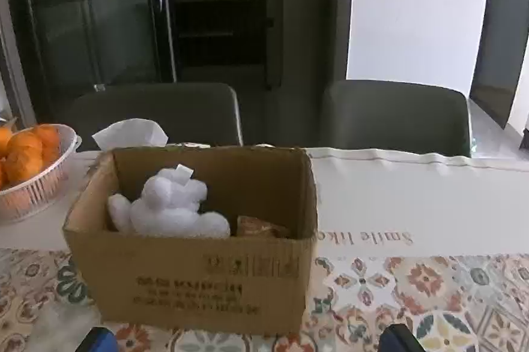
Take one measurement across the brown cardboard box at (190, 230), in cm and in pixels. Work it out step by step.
Actual span ≈ 20.4 cm
Edges: (184, 329), (195, 149)
Span in the image = √((195 - 184)² + (329 - 149)²) = 180 px
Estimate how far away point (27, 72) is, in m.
1.48
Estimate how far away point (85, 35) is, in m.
1.39
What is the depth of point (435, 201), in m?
0.58
